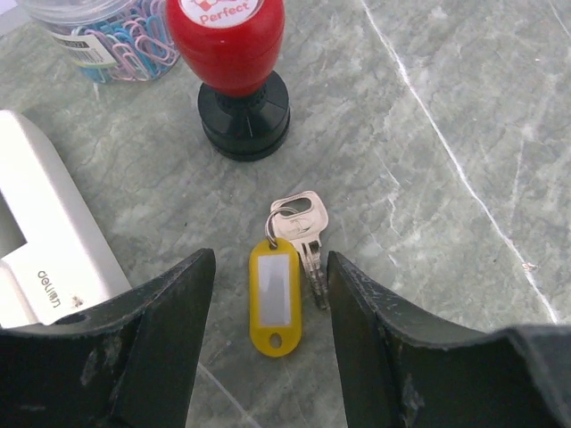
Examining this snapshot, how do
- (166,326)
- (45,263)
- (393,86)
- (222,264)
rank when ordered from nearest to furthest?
(166,326) < (45,263) < (222,264) < (393,86)

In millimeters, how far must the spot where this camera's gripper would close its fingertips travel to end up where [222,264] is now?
29

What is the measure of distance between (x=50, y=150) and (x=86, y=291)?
0.07 metres

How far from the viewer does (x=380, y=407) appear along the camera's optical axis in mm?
66

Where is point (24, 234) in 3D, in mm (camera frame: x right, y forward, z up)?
(-97, 129, -7)

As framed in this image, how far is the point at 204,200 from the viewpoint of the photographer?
161 mm

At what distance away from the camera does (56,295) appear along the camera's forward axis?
12.3cm

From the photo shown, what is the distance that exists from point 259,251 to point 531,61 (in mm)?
172

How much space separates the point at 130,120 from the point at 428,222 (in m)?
0.15

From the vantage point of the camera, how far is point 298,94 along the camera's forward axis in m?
0.17

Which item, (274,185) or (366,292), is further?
(274,185)

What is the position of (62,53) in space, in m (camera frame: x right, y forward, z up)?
(-0.117, 0.181, 0.085)

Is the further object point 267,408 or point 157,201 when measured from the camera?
point 157,201

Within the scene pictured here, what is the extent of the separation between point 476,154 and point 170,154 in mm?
147

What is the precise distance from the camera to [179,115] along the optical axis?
0.564 ft

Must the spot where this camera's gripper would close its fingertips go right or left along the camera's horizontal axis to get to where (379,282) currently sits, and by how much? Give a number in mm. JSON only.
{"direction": "right", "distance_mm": 40}

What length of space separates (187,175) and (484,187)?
139 mm

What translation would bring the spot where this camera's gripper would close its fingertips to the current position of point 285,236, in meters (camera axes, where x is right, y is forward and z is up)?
(-0.001, 0.007, 0.010)

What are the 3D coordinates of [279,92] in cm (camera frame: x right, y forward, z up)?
(-0.2, 15.1, 5.4)

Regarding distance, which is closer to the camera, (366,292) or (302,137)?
(366,292)

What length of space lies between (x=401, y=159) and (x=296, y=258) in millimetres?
70

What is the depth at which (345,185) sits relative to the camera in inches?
6.43

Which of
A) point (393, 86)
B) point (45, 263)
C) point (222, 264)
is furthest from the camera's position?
point (393, 86)

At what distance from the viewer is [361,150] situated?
0.17 m

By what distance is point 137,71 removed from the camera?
0.17 metres

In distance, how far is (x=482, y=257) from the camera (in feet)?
0.51

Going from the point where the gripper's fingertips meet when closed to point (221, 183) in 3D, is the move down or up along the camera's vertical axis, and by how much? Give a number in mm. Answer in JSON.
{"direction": "up", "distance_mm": 34}
